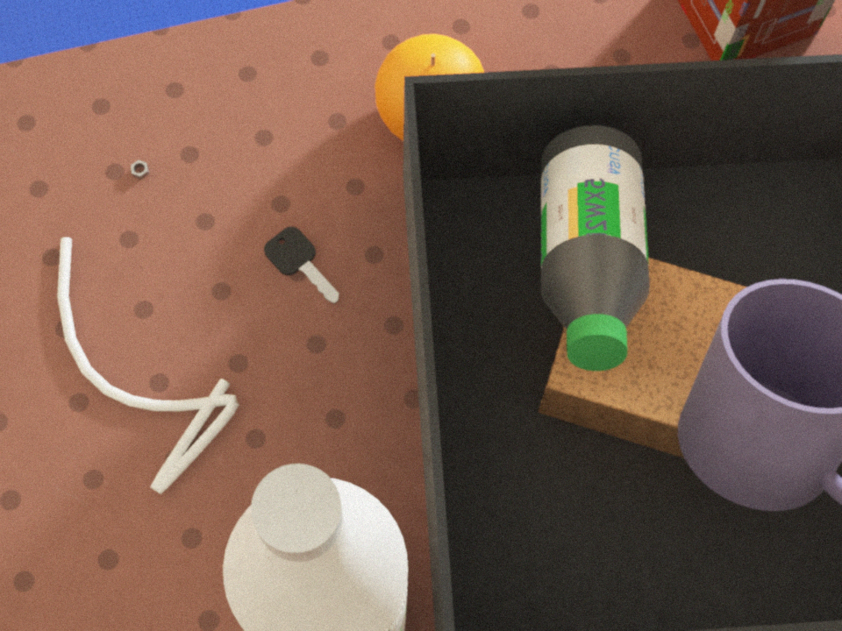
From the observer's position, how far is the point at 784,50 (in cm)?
86.1

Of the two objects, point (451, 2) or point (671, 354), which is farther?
point (451, 2)

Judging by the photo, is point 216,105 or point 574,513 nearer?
point 574,513

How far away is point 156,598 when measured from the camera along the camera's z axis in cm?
73.4

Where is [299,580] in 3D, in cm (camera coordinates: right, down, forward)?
(-4.4, 9.7, 49.3)

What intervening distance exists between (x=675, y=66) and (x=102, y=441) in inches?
14.92

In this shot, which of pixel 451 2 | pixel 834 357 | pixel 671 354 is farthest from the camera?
pixel 451 2

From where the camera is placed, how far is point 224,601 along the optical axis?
2.409 feet

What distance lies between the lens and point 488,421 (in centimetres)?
76.9

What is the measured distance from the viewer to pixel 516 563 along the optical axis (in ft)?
2.43

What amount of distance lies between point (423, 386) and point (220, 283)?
0.542 feet

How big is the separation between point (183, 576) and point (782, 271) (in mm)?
390

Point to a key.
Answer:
(297, 259)

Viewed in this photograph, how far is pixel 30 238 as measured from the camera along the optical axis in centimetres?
80.7

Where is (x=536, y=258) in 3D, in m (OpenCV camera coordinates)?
(0.069, -0.034, 0.805)

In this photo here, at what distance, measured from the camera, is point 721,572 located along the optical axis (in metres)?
0.74

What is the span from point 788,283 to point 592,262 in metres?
0.10

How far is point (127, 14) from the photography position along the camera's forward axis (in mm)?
1671
